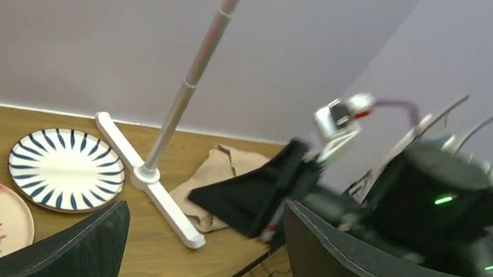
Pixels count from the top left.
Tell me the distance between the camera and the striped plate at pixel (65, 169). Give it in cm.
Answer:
That's 63.0 cm.
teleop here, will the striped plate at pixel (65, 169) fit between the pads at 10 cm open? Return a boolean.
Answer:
False
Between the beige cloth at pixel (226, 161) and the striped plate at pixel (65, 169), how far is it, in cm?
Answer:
Roughly 35.1 cm in a straight line.
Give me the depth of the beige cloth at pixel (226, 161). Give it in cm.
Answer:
Depth: 80.9 cm.
